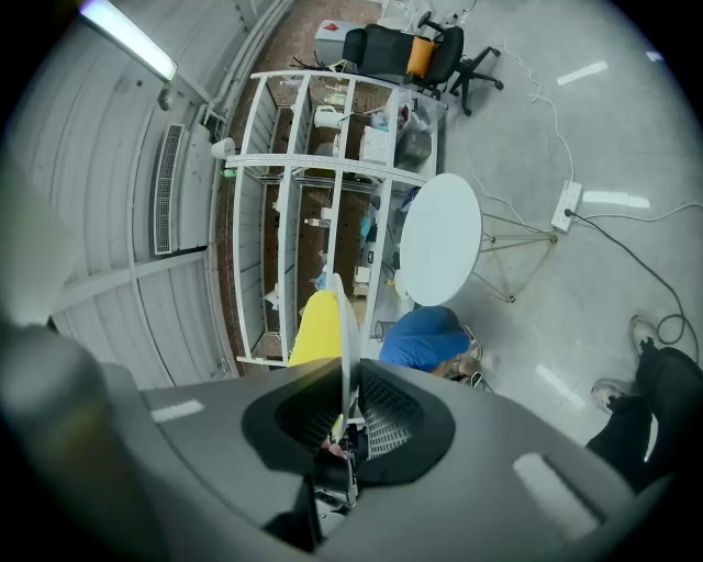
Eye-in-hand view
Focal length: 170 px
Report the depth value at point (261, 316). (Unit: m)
1.974 meters
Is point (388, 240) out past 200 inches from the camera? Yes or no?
No
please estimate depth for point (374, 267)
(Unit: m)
1.478 meters
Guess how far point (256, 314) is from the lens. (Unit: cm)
179.5 centimeters
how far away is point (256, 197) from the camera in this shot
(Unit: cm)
149.6 centimeters
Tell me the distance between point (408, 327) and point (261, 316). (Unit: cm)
184.4 centimeters
